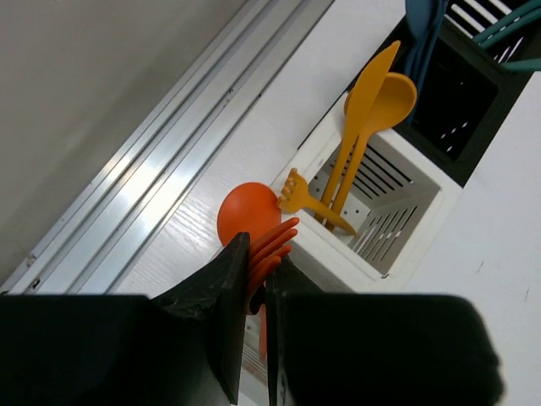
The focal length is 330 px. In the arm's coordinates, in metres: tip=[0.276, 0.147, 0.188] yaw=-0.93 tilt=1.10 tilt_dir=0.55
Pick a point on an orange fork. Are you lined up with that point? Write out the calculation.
Orange fork: pixel (275, 241)
Going straight down, the gripper lands at: (257, 243)
Error right in the picture: about 0.004 m
Error up in the picture: about -0.001 m
Picture right, in the arm's axes = (cos(yaw), sin(yaw)) = (cos(-0.93), sin(-0.93)) = (0.598, -0.802)
Picture up, in the arm's axes = (-sin(yaw), cos(yaw)) = (0.802, 0.598)
Move = error right * picture right + error up * picture up = 0.004 * (0.598, -0.802) + (-0.001) * (0.802, 0.598) = (0.002, -0.004) m
Goal = tip + move = (0.276, 0.147) + (0.002, -0.004) = (0.278, 0.143) m
Length of the move = sqrt(0.002^2 + (-0.004)^2) = 0.004 m
Lined up (within 0.02 m)? 0.004 < 0.02, so yes
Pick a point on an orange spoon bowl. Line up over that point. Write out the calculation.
Orange spoon bowl: pixel (246, 211)
Going straight down, the gripper lands at: (257, 243)
Error right in the picture: about -0.003 m
Error up in the picture: about 0.019 m
Picture right, in the arm's axes = (cos(yaw), sin(yaw)) = (cos(-0.93), sin(-0.93)) = (0.598, -0.802)
Picture up, in the arm's axes = (-sin(yaw), cos(yaw)) = (0.802, 0.598)
Move = error right * picture right + error up * picture up = -0.003 * (0.598, -0.802) + 0.019 * (0.802, 0.598) = (0.013, 0.014) m
Goal = tip + move = (0.276, 0.147) + (0.013, 0.014) = (0.289, 0.161) m
Length of the move = sqrt(0.013^2 + 0.014^2) = 0.019 m
Already lined up (within 0.02 m)? 0.019 < 0.02, so yes
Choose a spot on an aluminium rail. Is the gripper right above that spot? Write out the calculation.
Aluminium rail: pixel (153, 187)
Going straight down, the gripper lands at: (257, 243)
Error right in the picture: about -0.078 m
Error up in the picture: about 0.071 m
Picture right, in the arm's axes = (cos(yaw), sin(yaw)) = (cos(-0.93), sin(-0.93)) = (0.598, -0.802)
Picture up, in the arm's axes = (-sin(yaw), cos(yaw)) = (0.802, 0.598)
Move = error right * picture right + error up * picture up = -0.078 * (0.598, -0.802) + 0.071 * (0.802, 0.598) = (0.010, 0.105) m
Goal = tip + move = (0.276, 0.147) + (0.010, 0.105) = (0.286, 0.252) m
Length of the move = sqrt(0.010^2 + 0.105^2) = 0.105 m
Lined up (within 0.02 m)? 0.105 >= 0.02, so no
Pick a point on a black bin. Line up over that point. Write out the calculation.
Black bin: pixel (473, 144)
Going straight down, the gripper lands at: (257, 243)
Error right in the picture: about 0.159 m
Error up in the picture: about 0.079 m
Picture right, in the arm's axes = (cos(yaw), sin(yaw)) = (cos(-0.93), sin(-0.93)) = (0.598, -0.802)
Picture up, in the arm's axes = (-sin(yaw), cos(yaw)) = (0.802, 0.598)
Move = error right * picture right + error up * picture up = 0.159 * (0.598, -0.802) + 0.079 * (0.802, 0.598) = (0.158, -0.080) m
Goal = tip + move = (0.276, 0.147) + (0.158, -0.080) = (0.434, 0.067) m
Length of the move = sqrt(0.158^2 + (-0.080)^2) = 0.177 m
Already lined up (within 0.02 m)? 0.177 >= 0.02, so no
